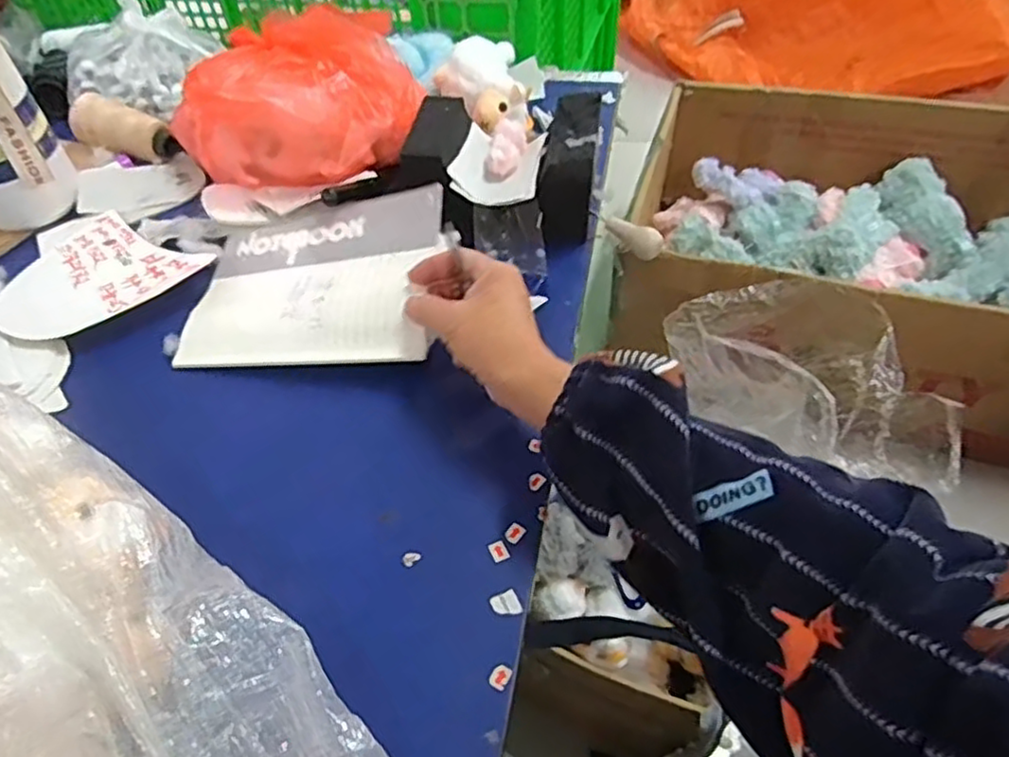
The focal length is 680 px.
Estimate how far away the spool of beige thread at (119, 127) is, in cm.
68.5
